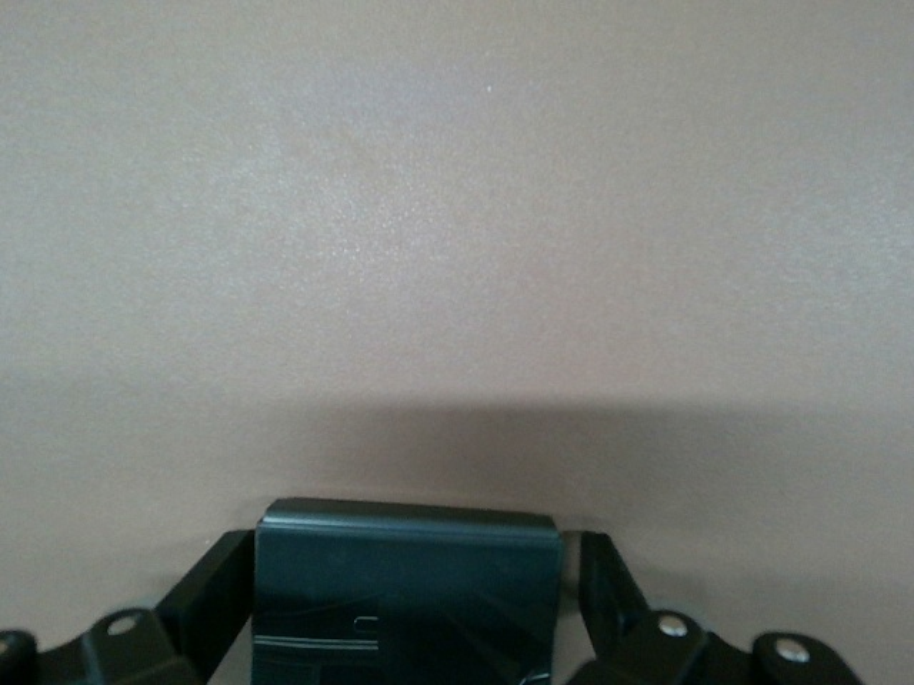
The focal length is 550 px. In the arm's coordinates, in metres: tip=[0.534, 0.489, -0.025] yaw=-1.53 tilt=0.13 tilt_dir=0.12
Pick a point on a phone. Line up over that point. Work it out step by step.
Phone: pixel (404, 588)
Spot straight below the gripper: (424, 545)
Error right in the image ≈ -0.002 m
Error up in the image ≈ 0.001 m
Image right, in the arm's axes = (cos(yaw), sin(yaw)) = (cos(-1.53), sin(-1.53)) = (0.041, -0.999)
Image up, in the arm's axes = (-sin(yaw), cos(yaw)) = (0.999, 0.041)
Move = error right × image right + error up × image up = -0.002 × (0.041, -0.999) + 0.001 × (0.999, 0.041) = (0.001, 0.002) m
New position = tip + move = (0.534, 0.489) + (0.001, 0.002) = (0.535, 0.491) m
Distance to move = √(0.001² + 0.002²) = 0.002 m
Already lined up (within 0.02 m)? 0.002 < 0.02, so yes
